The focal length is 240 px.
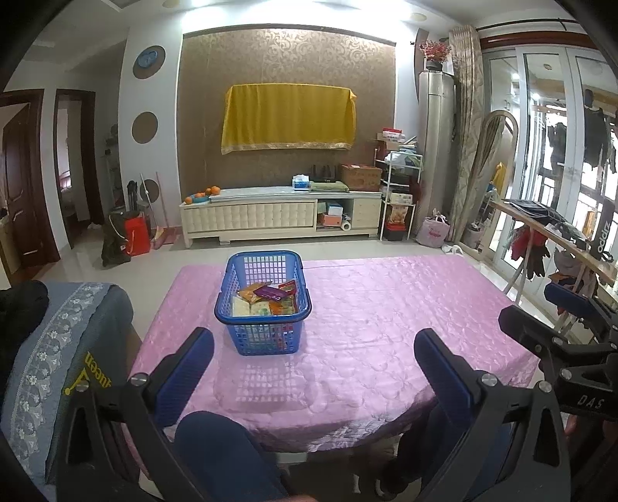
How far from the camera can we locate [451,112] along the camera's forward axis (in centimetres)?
161.4

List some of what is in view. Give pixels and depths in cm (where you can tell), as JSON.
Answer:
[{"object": "blue plastic basket", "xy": [262, 309], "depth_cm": 50.8}, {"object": "grey-blue cushioned seat", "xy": [58, 360]}]

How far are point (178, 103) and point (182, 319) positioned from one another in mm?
2043

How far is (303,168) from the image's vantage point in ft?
6.74

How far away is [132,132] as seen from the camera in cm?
151.2

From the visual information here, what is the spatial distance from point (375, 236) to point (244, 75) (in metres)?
1.91

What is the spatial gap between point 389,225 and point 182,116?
2.15m

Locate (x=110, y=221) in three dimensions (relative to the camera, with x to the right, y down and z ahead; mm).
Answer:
(-1660, -303, 1404)

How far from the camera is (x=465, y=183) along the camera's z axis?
185.4 centimetres

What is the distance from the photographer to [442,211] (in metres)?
2.07

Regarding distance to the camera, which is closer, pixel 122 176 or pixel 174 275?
pixel 174 275

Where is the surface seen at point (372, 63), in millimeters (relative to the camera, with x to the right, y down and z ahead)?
(579, -1861, 1634)

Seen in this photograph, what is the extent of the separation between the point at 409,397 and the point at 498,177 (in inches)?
128.44

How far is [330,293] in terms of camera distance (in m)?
0.68

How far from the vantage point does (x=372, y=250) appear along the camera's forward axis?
6.324 ft

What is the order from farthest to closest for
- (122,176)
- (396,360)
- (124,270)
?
(122,176) > (124,270) > (396,360)

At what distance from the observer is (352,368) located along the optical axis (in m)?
0.45

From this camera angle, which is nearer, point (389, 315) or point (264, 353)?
point (264, 353)
